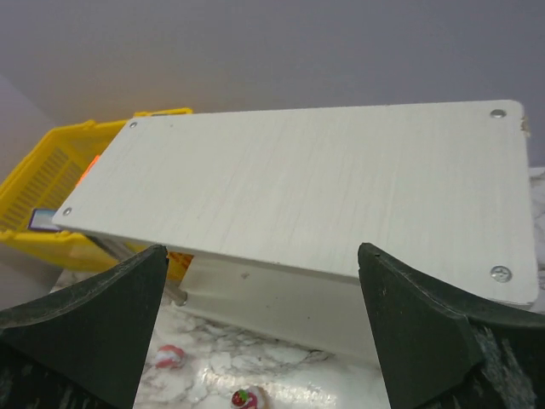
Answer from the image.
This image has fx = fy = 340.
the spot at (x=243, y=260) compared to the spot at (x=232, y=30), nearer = the spot at (x=243, y=260)
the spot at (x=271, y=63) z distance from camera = 24 in
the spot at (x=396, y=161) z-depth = 12 in
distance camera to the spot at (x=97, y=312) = 4 in
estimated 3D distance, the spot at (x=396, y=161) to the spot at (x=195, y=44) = 18 in
